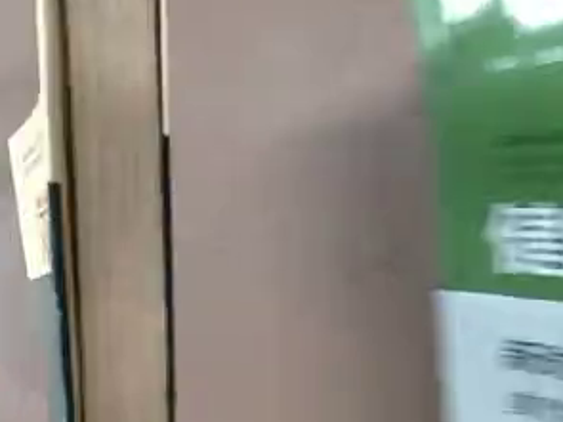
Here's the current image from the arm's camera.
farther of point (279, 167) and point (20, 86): point (20, 86)
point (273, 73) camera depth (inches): 15.8
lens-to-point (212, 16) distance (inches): 17.1
